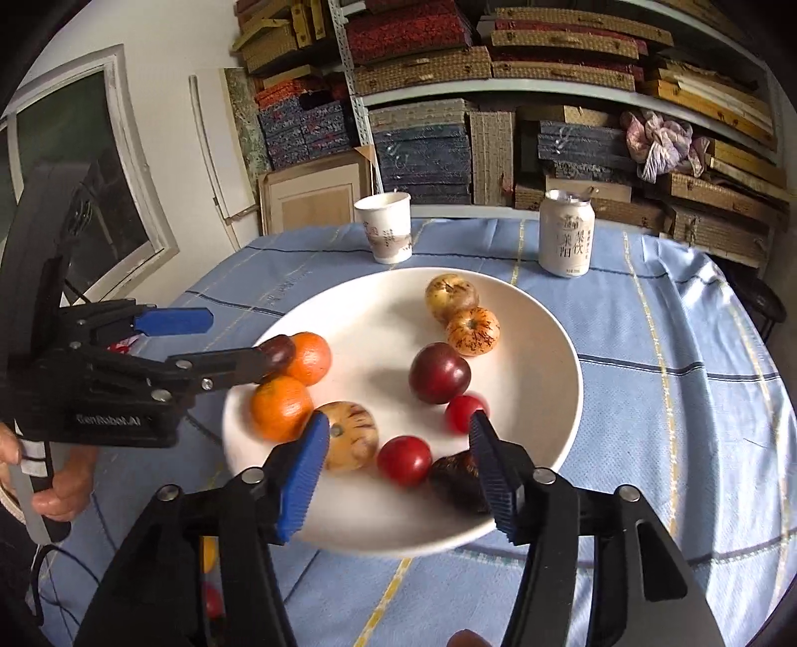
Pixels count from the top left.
The real-world width of the paper cup at (383, 214) is close to 5.9 centimetres.
The tomato at (405, 457) sits 15.5 centimetres from the camera.
From the viewpoint of this photo, the can at (566, 214) is 26.5 centimetres away.
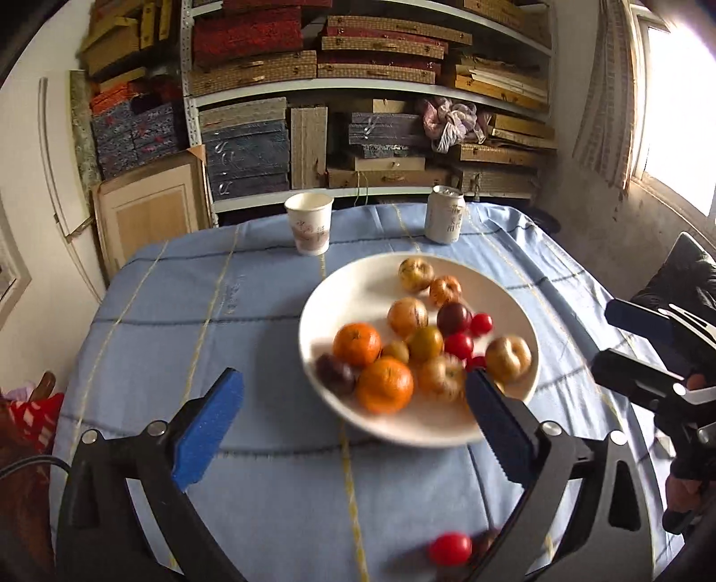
The white can at (446, 203) sits 40.9 centimetres from the camera.
From the viewpoint of this photo, the white bowl at (361, 292) is 33.9 centimetres away.
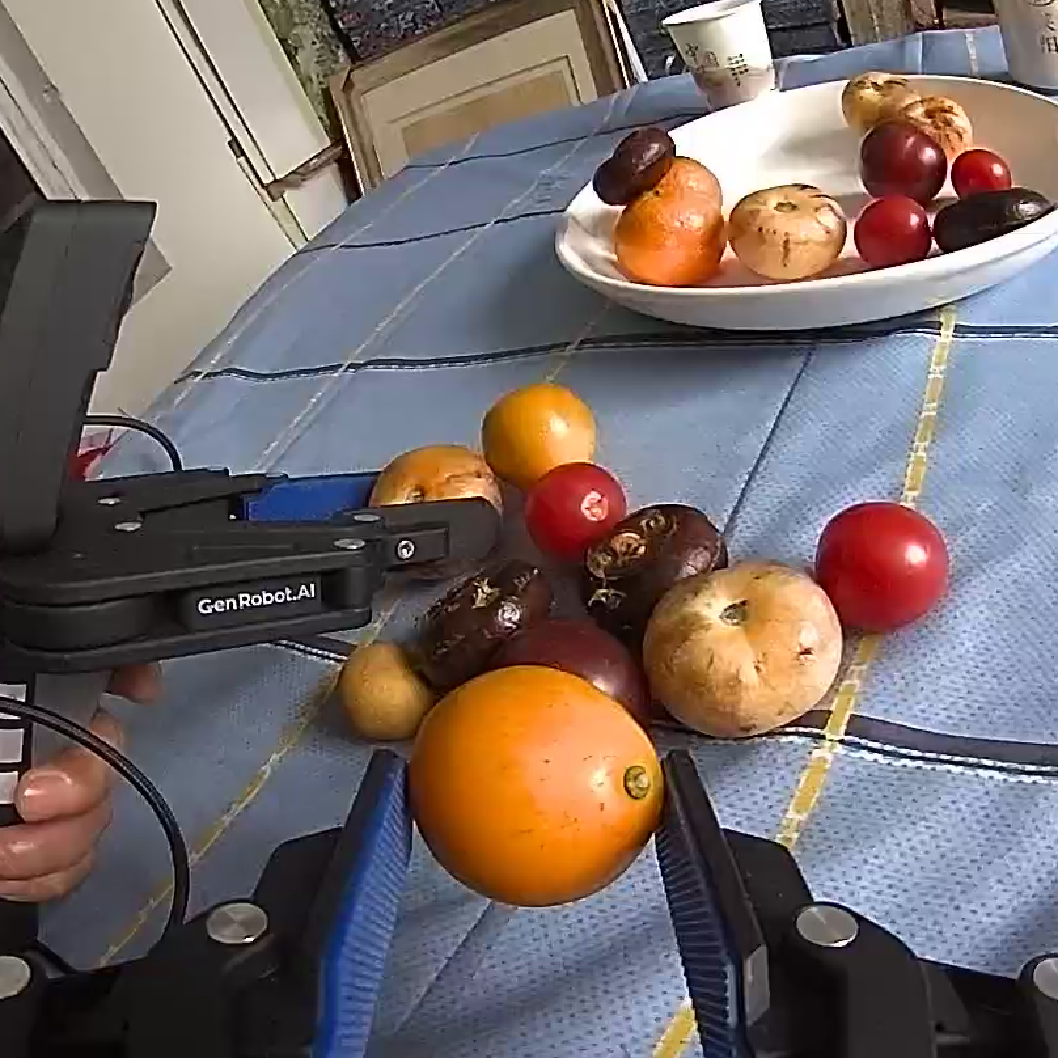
The can at (1042, 11) sits 32.4 centimetres from the camera.
From the viewpoint of this photo, the paper cup at (723, 39) is 44.5 centimetres away.
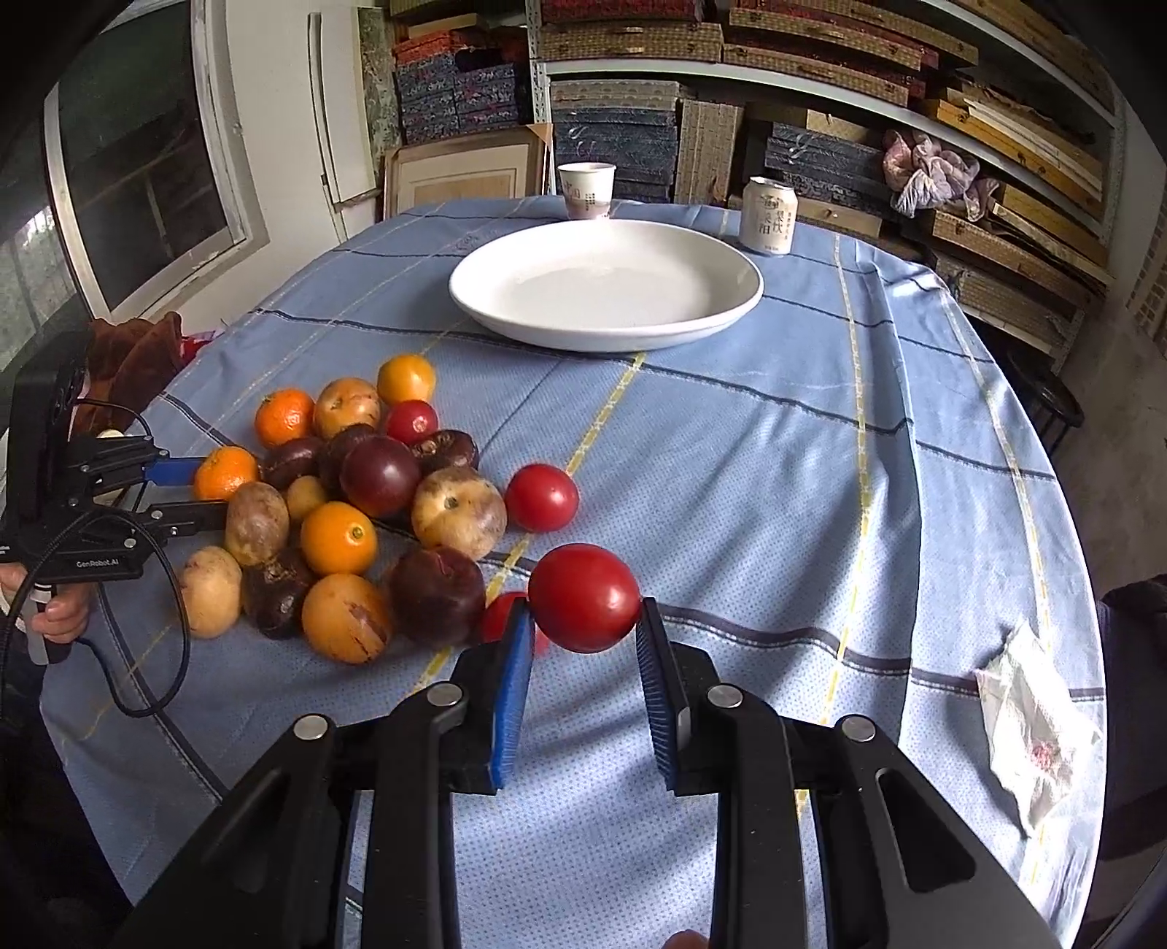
The red cherry tomato at (581, 591) sits 11.3 centimetres from the camera.
From the viewpoint of this photo, the paper cup at (585, 179) is 44.7 centimetres away.
